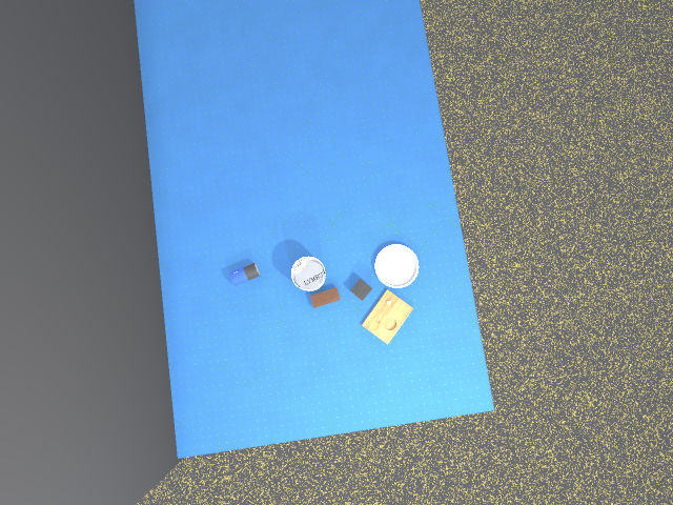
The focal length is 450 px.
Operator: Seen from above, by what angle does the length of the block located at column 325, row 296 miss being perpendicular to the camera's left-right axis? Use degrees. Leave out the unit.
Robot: 72
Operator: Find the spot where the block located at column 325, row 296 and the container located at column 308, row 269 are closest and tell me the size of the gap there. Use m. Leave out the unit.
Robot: 0.008
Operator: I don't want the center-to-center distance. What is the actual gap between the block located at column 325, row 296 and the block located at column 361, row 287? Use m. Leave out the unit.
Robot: 0.027
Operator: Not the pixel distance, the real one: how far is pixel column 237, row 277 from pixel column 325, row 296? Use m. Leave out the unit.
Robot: 0.205
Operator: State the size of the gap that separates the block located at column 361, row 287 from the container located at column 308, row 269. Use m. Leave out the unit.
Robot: 0.063
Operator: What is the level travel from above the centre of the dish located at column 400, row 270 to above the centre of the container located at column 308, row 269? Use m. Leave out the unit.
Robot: 0.202
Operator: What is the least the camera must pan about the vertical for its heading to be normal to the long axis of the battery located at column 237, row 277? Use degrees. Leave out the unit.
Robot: 23
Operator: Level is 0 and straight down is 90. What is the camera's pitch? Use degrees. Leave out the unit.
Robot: 83
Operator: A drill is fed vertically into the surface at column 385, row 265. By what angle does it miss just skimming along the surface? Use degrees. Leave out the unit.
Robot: 90
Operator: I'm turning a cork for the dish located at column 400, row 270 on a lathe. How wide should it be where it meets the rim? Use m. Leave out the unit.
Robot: 0.093
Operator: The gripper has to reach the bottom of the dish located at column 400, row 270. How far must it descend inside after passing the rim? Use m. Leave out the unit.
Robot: 0.013
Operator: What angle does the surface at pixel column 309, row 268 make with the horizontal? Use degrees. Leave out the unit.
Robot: 0
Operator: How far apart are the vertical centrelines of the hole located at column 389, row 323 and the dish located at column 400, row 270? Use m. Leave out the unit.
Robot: 0.132
